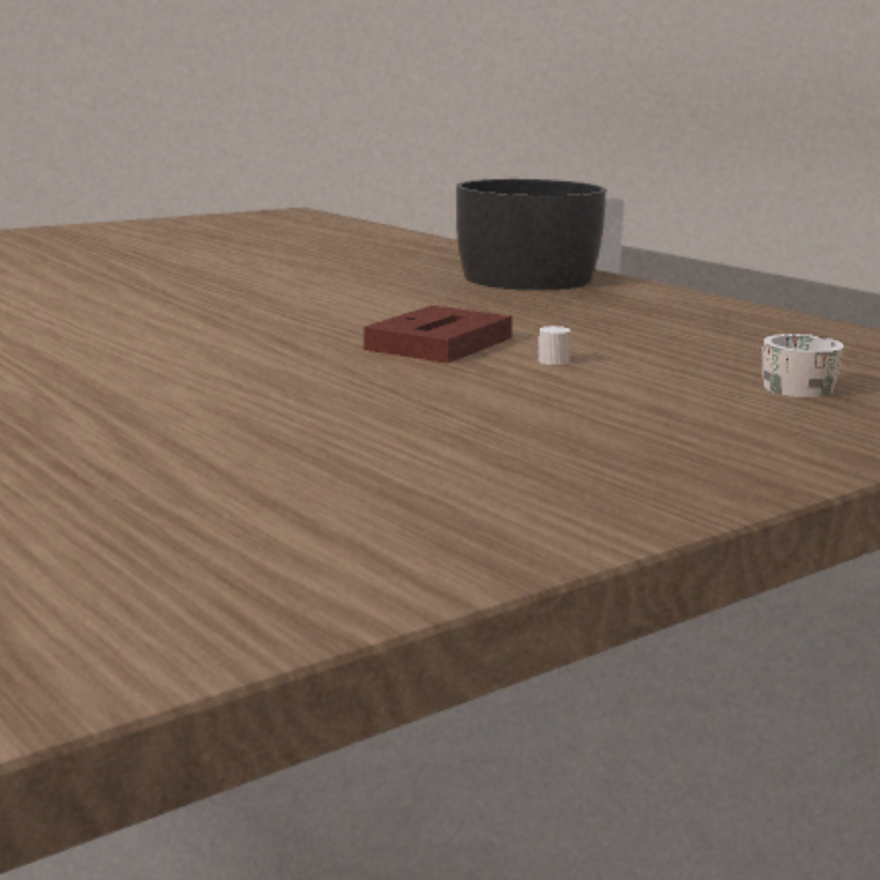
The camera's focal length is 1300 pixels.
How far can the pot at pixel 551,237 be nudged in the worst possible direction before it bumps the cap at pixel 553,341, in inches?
7 in

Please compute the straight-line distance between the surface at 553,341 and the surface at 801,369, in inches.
5 in

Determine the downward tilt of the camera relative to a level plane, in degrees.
17 deg

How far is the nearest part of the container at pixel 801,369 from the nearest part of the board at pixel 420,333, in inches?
6 in

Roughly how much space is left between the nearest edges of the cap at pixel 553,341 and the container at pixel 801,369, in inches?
4 in

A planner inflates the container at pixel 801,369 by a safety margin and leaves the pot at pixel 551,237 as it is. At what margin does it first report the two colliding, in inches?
10 in

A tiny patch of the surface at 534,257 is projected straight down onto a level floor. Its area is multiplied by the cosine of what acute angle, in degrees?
81 deg

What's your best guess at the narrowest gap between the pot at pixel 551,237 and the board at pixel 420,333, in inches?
5 in

